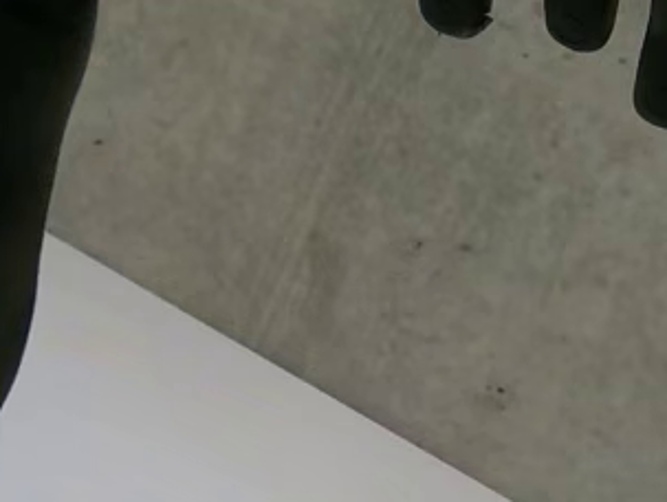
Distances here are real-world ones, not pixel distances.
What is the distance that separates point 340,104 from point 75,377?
29.6cm

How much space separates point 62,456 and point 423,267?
1.045ft

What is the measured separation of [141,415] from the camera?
0.590 m

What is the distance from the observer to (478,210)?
68.0cm

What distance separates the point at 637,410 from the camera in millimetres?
642

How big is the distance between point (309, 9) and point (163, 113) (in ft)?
0.523

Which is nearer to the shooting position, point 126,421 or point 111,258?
point 126,421

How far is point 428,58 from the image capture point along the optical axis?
686 millimetres

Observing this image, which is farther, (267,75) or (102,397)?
(267,75)

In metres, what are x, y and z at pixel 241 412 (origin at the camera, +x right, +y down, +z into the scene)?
(-0.068, 0.121, 0.647)

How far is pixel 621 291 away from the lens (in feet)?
2.100

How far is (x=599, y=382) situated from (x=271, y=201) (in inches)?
12.19

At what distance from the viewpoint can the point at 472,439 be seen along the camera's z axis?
2.285ft

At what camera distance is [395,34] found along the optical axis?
0.696 metres

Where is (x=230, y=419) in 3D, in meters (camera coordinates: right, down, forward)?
(-0.075, 0.123, 0.635)

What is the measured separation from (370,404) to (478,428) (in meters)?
0.095

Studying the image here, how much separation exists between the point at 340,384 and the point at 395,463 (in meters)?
0.097

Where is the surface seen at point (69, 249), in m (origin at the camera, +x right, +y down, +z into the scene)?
(-0.239, 0.001, 0.820)

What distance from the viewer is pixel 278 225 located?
750 mm

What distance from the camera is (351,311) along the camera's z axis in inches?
28.75
